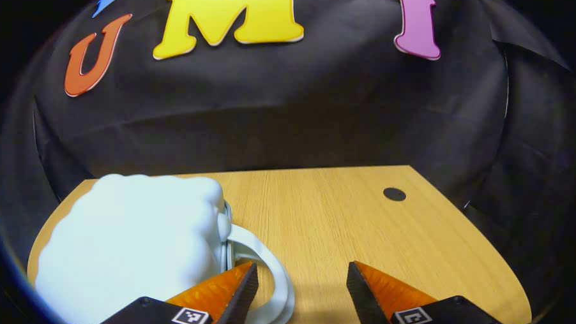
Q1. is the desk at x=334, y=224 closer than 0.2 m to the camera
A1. no

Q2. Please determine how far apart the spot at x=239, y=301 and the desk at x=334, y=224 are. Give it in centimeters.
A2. around 22.5 cm

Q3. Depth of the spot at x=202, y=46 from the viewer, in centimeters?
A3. around 33.2 cm

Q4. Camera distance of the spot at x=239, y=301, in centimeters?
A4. around 8.8 cm

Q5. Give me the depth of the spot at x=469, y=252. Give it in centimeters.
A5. around 18.5 cm

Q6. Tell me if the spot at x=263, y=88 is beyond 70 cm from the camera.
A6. no

